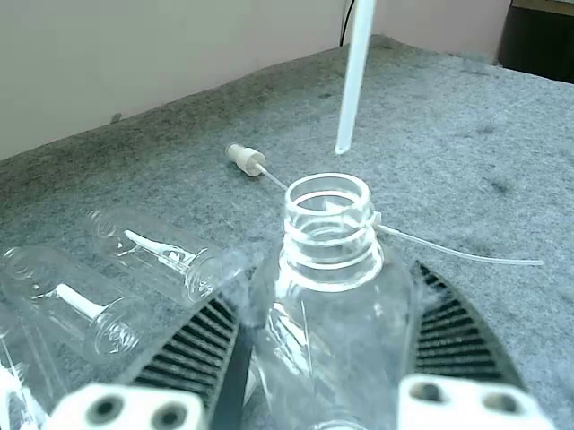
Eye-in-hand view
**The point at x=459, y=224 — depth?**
13.1in.

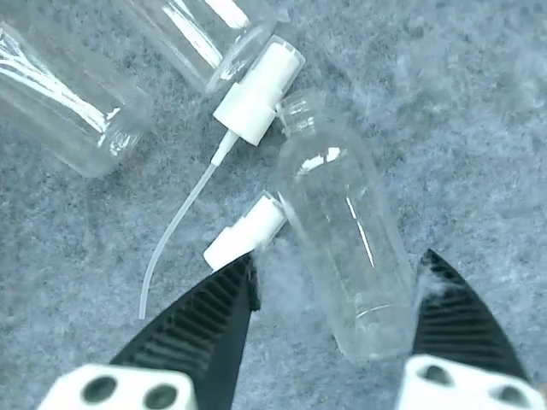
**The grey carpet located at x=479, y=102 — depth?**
6.7in.

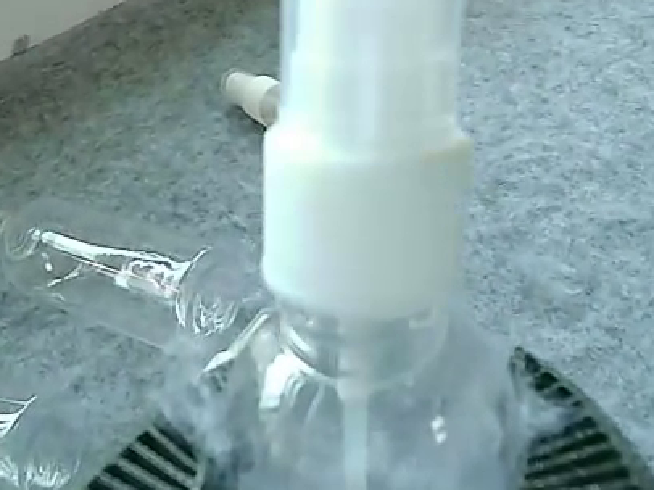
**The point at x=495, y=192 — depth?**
12.1in.

